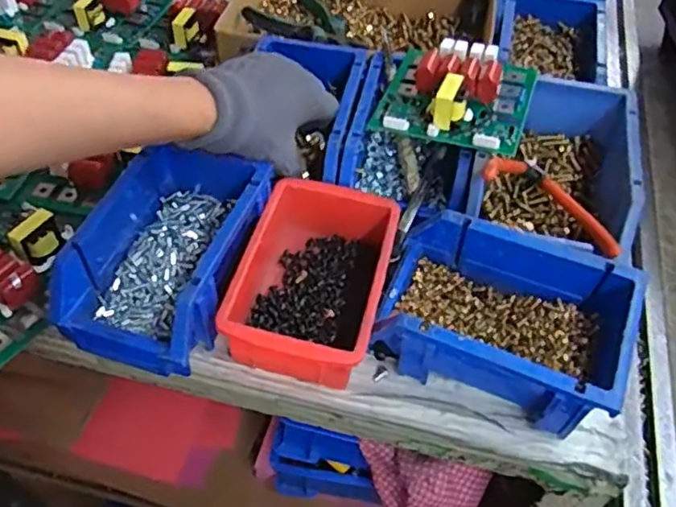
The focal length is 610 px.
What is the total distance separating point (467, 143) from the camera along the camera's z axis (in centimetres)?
46.9

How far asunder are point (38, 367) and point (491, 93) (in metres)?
0.656

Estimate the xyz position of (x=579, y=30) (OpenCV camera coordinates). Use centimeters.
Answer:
(25.2, -23.1, 63.6)

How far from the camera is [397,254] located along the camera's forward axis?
456mm

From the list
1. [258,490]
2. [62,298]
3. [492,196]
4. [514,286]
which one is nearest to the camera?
[62,298]

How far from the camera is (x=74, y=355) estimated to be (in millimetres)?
457

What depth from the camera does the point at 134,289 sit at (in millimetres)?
447

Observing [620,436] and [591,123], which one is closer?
[620,436]

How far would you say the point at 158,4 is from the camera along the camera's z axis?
2.395ft

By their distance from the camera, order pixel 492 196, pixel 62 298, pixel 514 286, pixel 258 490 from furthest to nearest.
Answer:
1. pixel 258 490
2. pixel 492 196
3. pixel 514 286
4. pixel 62 298

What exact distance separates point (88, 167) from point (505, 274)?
1.170ft

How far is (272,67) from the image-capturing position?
1.526 feet

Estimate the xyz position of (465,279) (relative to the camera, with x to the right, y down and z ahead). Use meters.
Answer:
(0.096, 0.020, 0.459)

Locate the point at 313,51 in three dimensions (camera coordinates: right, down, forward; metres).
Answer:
(-0.023, -0.186, 0.562)

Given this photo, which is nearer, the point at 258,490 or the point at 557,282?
the point at 557,282

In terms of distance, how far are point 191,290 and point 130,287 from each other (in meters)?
0.090

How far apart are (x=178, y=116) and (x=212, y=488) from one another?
19.31 inches

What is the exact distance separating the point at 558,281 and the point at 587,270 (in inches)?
0.92

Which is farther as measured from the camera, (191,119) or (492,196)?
(492,196)

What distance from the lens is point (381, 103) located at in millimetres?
506

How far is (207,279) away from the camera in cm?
39.2

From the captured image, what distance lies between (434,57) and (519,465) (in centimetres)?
32.4

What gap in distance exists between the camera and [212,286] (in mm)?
397
